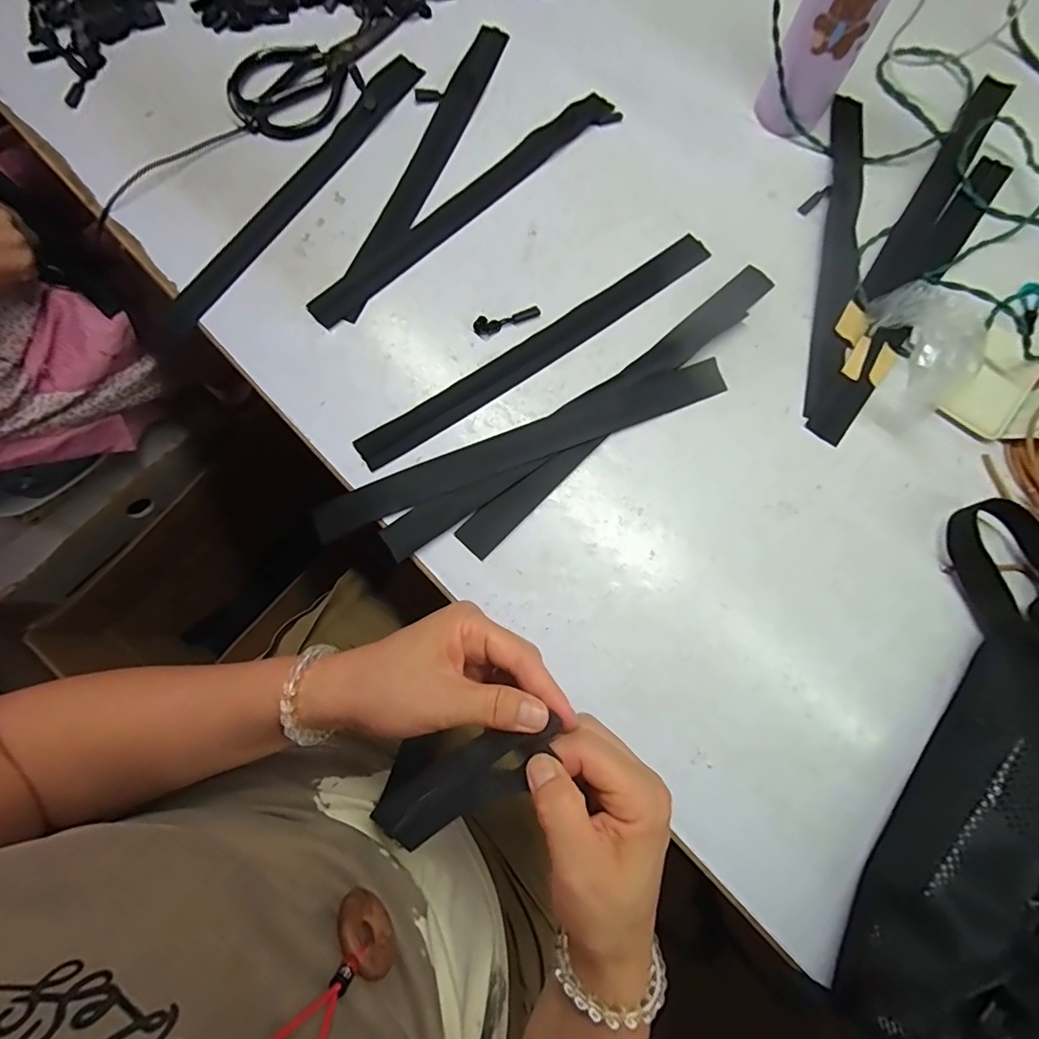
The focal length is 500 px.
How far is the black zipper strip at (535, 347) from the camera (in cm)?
42.9
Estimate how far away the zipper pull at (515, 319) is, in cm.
42.8
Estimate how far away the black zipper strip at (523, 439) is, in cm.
40.5
